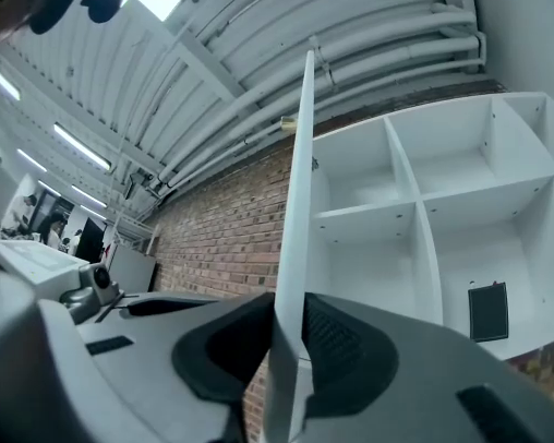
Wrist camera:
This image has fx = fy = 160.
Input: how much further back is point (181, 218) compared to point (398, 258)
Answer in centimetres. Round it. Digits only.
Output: 148
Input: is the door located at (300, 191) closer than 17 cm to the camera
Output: Yes
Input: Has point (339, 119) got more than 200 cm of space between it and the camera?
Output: No
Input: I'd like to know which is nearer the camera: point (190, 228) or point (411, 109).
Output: point (411, 109)
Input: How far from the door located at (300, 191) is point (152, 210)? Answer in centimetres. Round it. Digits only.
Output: 400
